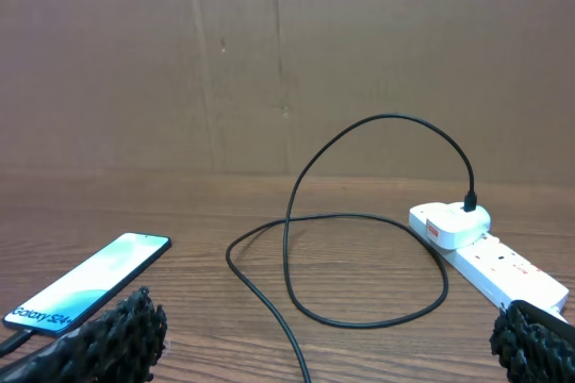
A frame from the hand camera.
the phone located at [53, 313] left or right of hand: left
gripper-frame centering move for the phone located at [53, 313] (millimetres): left: 279 / down: 178
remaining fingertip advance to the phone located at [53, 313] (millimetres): 180
